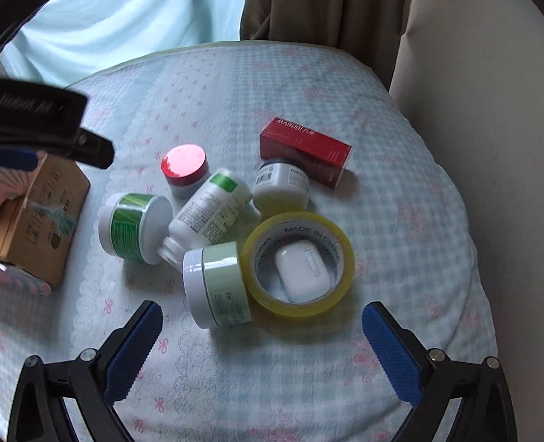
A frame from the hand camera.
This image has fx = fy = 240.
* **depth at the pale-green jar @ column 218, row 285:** 15.6 centimeters.
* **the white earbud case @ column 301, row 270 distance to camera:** 20.7 centimeters.
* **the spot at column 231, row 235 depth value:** 24.0 centimeters.
